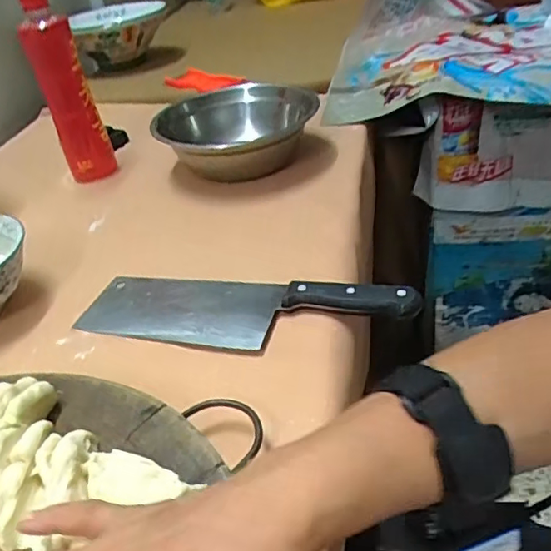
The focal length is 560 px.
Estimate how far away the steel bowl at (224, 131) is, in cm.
70.5
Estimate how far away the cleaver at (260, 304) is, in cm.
47.0
